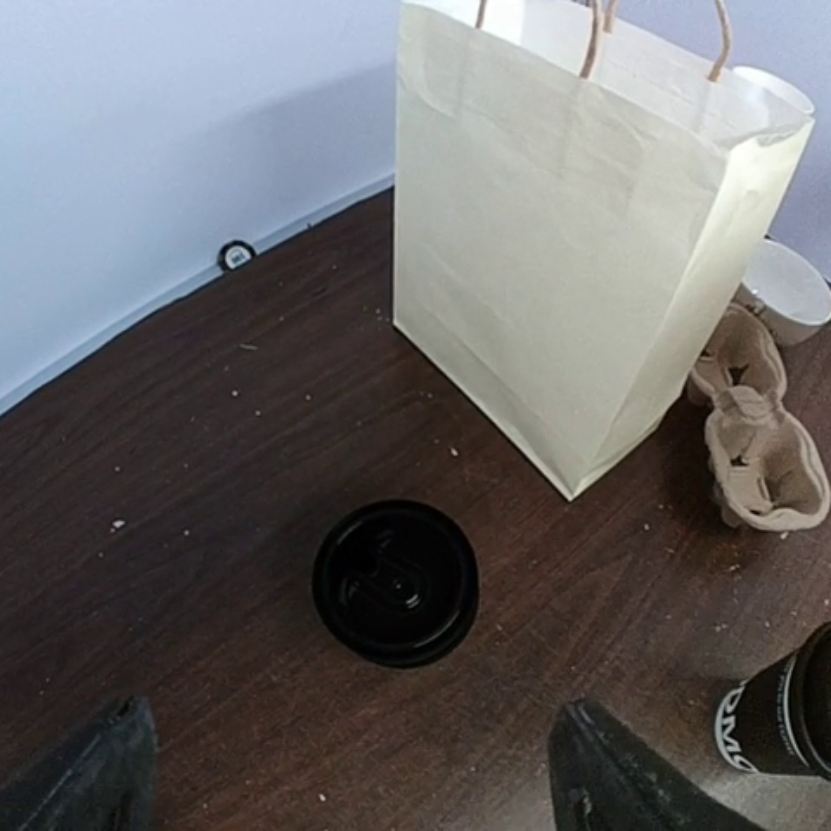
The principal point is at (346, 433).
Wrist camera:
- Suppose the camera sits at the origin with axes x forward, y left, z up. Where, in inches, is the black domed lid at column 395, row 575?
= (12.6, -1.0, -3.1)
